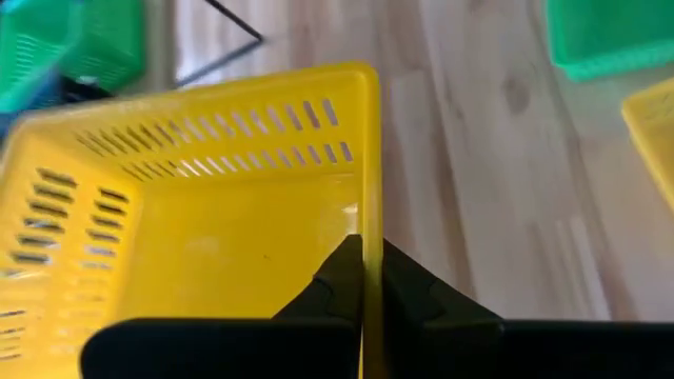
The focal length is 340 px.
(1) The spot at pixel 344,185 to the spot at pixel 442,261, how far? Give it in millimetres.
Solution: 180
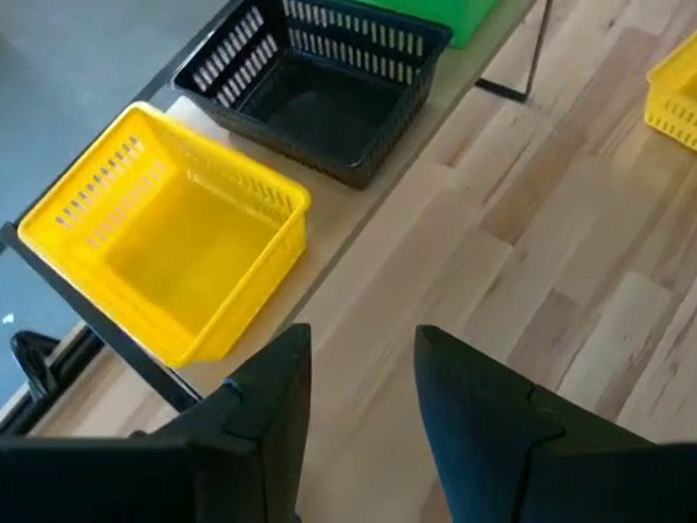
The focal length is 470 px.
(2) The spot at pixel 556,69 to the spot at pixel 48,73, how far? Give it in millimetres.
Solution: 2294
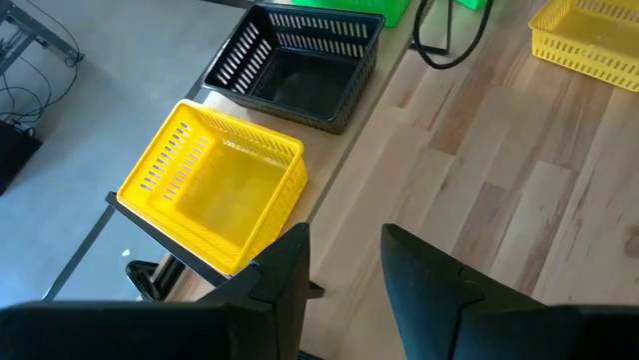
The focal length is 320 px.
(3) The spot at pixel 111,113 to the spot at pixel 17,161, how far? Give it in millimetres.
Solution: 668
